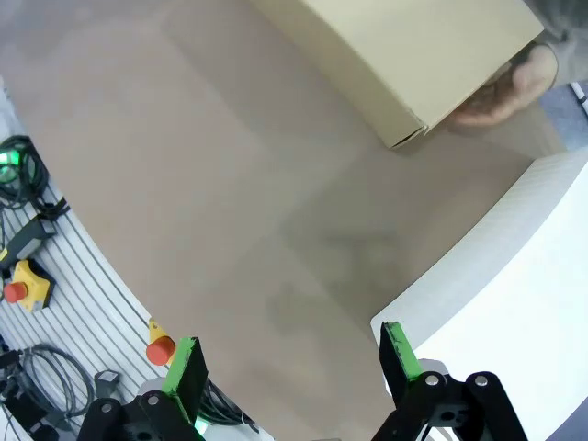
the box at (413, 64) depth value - 245 millimetres
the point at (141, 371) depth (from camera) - 538 millimetres
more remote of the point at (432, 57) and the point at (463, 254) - The point at (463, 254)
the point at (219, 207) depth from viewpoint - 381 millimetres
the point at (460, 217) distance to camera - 372 millimetres
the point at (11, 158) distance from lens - 485 millimetres
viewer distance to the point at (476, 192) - 369 millimetres
